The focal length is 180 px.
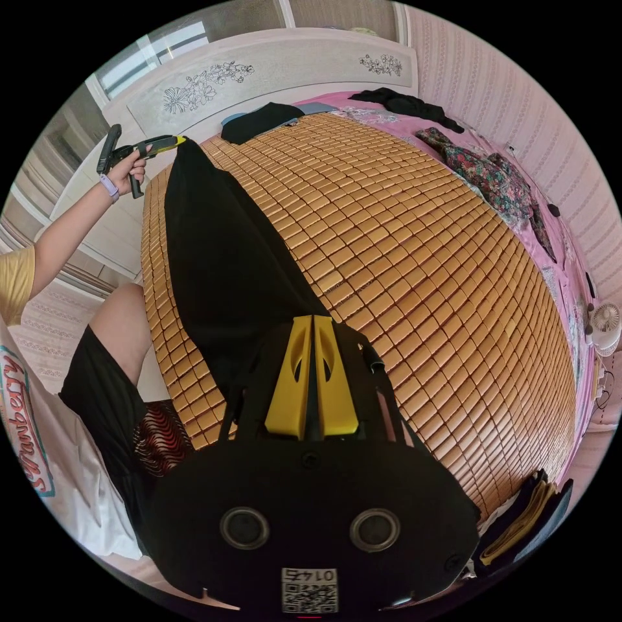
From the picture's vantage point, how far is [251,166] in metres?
0.368

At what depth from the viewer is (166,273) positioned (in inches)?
11.84

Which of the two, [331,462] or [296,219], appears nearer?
[331,462]

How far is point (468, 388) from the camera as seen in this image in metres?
0.202

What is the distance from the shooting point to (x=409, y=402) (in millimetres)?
213

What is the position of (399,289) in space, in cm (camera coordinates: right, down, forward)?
(13.0, -4.0, 25.2)

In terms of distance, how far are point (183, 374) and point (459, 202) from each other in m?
0.650

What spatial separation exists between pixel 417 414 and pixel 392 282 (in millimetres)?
196

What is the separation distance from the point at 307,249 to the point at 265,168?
29.2 cm

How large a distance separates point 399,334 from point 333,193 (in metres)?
0.283

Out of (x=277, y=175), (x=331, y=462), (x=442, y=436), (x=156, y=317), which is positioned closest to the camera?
(x=331, y=462)

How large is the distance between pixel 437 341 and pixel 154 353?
0.490 meters

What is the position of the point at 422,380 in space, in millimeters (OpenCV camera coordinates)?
(154, 90, 218)

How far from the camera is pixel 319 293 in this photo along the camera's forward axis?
26.0cm

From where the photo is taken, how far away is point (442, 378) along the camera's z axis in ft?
0.703

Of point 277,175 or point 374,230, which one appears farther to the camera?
point 277,175

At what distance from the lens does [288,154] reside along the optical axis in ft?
1.198

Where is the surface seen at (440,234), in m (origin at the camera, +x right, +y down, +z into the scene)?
(0.237, -0.152, 0.267)

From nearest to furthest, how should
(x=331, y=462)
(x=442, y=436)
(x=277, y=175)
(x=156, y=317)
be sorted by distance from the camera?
(x=331, y=462) → (x=442, y=436) → (x=156, y=317) → (x=277, y=175)

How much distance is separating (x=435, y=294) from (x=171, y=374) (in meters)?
0.455

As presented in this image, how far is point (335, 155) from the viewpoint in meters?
0.346

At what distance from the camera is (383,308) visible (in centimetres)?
24.7

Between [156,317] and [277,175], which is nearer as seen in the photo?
[156,317]
